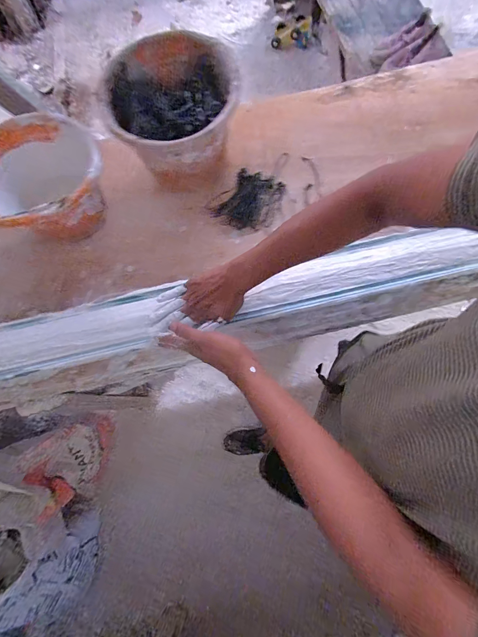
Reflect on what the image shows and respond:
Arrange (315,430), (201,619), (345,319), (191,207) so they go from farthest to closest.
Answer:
1. (201,619)
2. (191,207)
3. (345,319)
4. (315,430)

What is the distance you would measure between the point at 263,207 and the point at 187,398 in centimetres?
98.5

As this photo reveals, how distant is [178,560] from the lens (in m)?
1.300

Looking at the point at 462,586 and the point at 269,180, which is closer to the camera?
the point at 462,586

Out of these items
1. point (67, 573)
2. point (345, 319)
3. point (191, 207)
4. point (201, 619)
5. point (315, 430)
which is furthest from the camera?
point (201, 619)

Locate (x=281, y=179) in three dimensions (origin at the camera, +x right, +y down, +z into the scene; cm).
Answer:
(9.8, -32.8, 70.1)

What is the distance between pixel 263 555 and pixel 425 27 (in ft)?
6.931

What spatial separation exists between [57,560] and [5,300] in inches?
37.13

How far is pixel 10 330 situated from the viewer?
22.68 inches

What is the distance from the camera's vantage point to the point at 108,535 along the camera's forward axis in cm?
125.5

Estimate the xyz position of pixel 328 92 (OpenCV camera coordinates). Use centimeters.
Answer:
(22.7, -58.2, 76.0)

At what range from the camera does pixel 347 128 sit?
740 mm

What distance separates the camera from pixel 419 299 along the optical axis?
2.059 feet

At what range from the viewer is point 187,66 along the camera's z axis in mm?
584

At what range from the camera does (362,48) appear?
1.138 meters

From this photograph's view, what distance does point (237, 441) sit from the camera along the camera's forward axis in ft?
4.449

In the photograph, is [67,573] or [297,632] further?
[297,632]

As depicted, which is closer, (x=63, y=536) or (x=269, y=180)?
(x=269, y=180)

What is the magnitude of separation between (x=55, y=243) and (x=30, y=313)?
16.3cm

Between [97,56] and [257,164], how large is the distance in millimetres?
1959

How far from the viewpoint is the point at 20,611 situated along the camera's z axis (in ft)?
3.096

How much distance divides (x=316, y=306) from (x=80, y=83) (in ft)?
7.311

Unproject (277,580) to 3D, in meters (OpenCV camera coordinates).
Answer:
(0.152, 1.047, 1.284)
